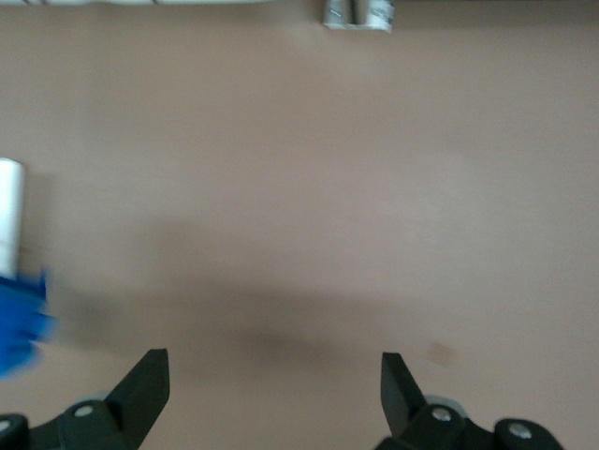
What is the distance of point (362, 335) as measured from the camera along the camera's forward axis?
47.3 centimetres

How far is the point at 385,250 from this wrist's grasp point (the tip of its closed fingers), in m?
0.334

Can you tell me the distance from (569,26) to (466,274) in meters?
0.332

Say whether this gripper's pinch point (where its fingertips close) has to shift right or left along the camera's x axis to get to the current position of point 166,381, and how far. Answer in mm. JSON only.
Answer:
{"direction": "left", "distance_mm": 46}

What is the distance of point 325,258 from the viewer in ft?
1.610

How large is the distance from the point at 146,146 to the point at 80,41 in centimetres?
23.1

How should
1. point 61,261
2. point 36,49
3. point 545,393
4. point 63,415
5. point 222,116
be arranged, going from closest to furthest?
point 63,415 → point 545,393 → point 222,116 → point 61,261 → point 36,49

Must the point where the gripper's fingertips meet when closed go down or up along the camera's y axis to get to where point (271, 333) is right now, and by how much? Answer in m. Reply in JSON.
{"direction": "down", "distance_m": 0.087}

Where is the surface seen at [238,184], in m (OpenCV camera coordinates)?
(-0.092, -0.061, 0.526)

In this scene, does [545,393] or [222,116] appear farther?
[222,116]

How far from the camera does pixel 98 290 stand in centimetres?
56.3

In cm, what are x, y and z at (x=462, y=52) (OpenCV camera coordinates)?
(21.1, -22.9, 47.1)

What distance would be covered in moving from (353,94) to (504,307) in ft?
1.105

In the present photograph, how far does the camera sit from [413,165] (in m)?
0.475

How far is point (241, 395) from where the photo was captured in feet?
1.648

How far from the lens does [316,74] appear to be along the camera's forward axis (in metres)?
0.512

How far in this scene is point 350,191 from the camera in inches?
19.29

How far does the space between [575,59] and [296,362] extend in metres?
0.521

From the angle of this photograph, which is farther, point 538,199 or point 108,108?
point 108,108

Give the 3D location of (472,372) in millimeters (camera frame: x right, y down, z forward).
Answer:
(209, 179, 441)

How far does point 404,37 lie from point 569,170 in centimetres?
26.9

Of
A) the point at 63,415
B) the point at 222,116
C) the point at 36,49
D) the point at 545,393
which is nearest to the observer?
the point at 63,415

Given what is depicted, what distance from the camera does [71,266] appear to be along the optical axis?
57.6 centimetres

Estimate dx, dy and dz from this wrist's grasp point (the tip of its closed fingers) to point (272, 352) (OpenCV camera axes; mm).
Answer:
(-29, 112, 333)

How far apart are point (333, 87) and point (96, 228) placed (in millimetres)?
424

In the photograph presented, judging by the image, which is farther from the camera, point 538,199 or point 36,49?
point 36,49

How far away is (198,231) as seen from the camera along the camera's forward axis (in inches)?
21.00
